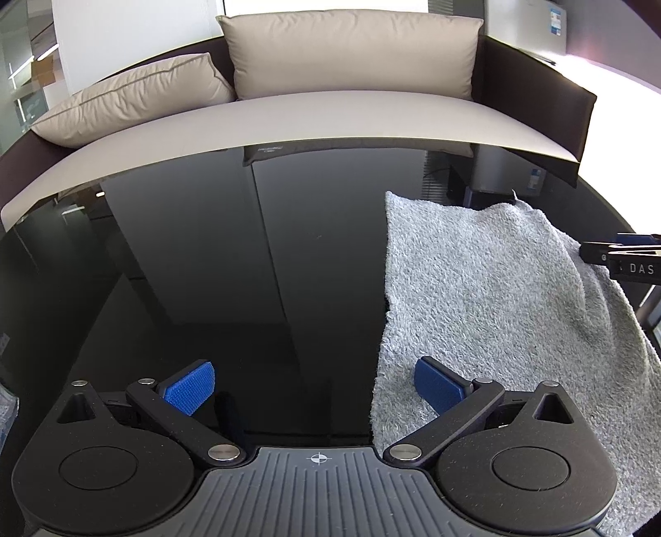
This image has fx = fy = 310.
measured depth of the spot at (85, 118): 34 in
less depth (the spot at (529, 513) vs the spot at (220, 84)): the spot at (529, 513)
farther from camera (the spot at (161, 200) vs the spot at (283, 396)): the spot at (161, 200)
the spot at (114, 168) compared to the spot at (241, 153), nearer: the spot at (241, 153)
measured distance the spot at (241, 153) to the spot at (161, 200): 6 in
